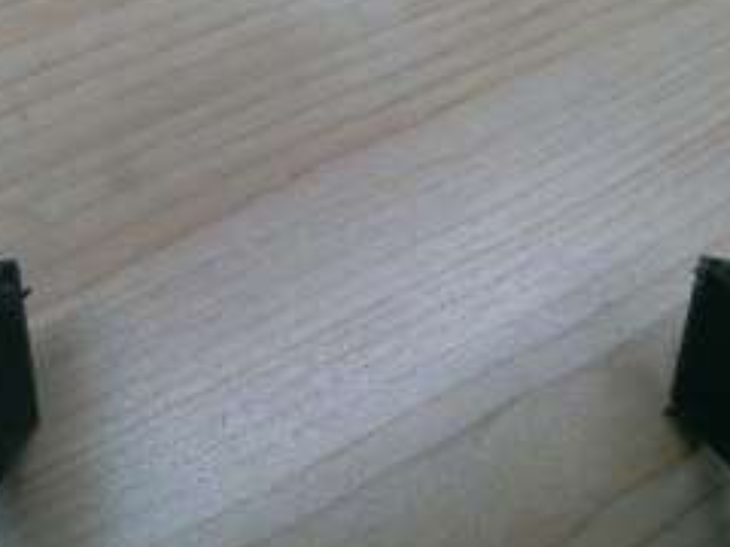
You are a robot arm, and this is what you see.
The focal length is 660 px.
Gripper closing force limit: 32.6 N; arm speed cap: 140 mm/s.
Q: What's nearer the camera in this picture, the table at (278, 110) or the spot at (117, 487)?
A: the spot at (117, 487)
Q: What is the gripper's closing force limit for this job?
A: The closing force limit is 32.6 N.
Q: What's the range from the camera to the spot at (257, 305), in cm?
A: 10.3 cm
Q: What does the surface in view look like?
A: It is a pale wooden surface with visible grain lines.
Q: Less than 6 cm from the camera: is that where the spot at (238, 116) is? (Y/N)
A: N
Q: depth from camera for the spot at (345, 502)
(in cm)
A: 9.3 cm
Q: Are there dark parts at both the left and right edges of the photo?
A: Yes, there is a dark part at each side edge.
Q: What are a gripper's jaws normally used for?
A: They are normally used for grasping and holding objects.
